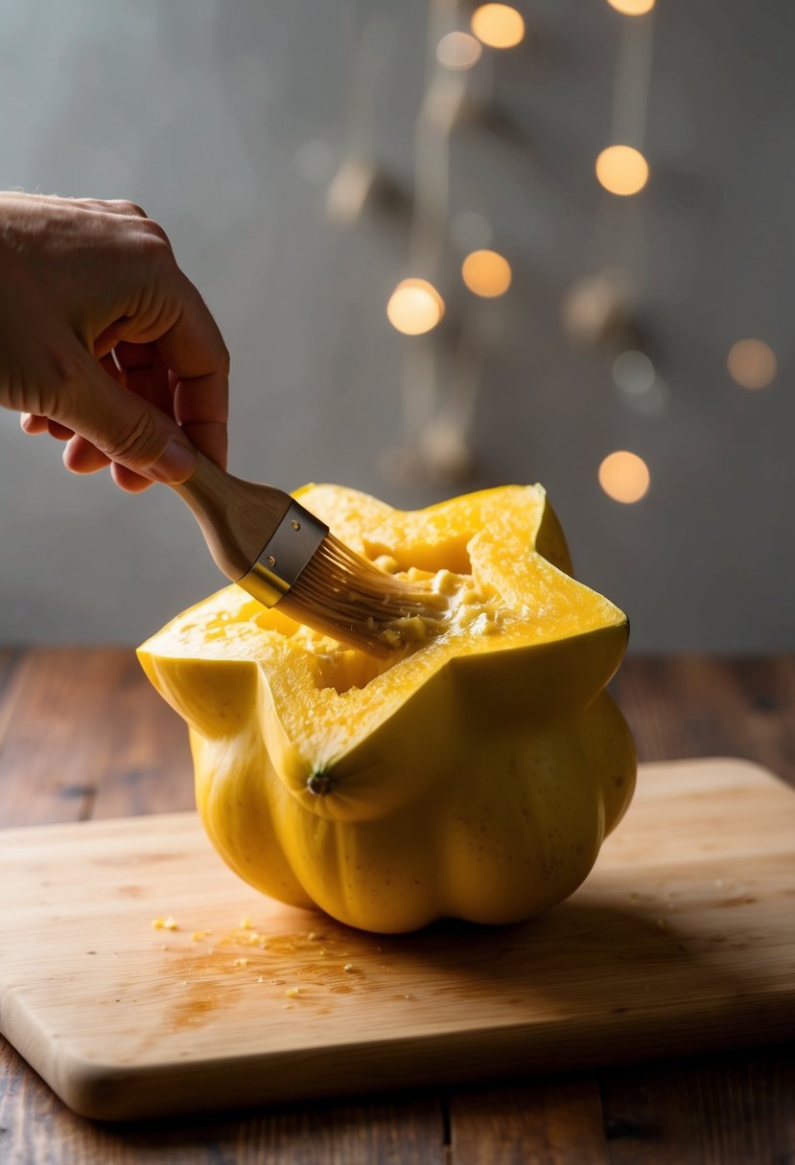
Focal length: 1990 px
**Question:** In terms of distance from the camera, by what margin does the spot at pixel (630, 839) exceed the spot at pixel (316, 850)?
**Answer:** 120 mm

**Question:** Which is nearer in depth, the spot at pixel (557, 682) or the spot at pixel (658, 788)?
**Answer:** the spot at pixel (557, 682)

**Question:** Find the distance between the pastry brush at (297, 560) and the camera.
**Answer:** 751 mm

**Question:** If you measured straight from the yellow squash at (415, 723) to the pastry brush at (297, 560) with a ruler, what would you get?
**Answer:** 85 mm

**Question:** what is distance of the yellow squash at (415, 723) to the camera
**Answer:** 708 mm

